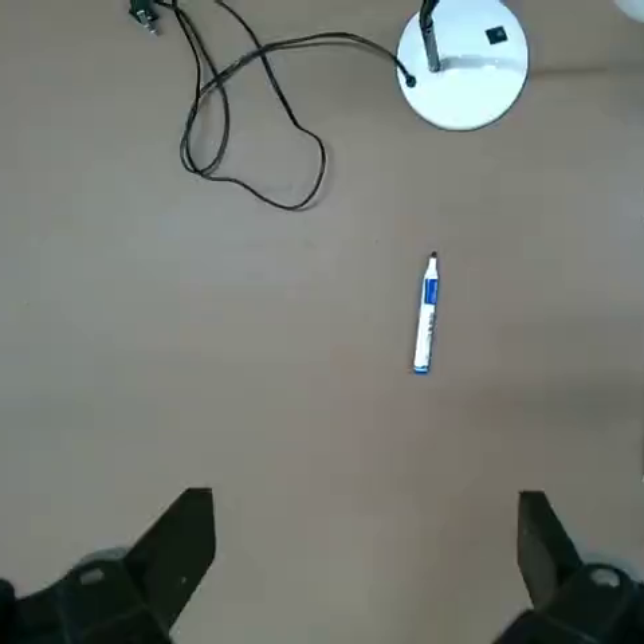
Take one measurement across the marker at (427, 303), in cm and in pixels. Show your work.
Actual size: about 13.7 cm
Endpoints: (420, 374), (433, 252)
Size in pixels = sqrt((433 - 420)^2 + (374 - 252)^2) = 123 px
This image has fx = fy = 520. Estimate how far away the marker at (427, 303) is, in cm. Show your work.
Distance from the camera = focal length * actual size / size in pixels = 520 * 13.7 / 123 = 57.9 cm
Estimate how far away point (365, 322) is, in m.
0.595
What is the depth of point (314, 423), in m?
0.609
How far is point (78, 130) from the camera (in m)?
0.590
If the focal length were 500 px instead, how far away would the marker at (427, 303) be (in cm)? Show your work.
Distance from the camera = focal length * actual size / size in pixels = 500 * 13.7 / 123 = 55.7 cm
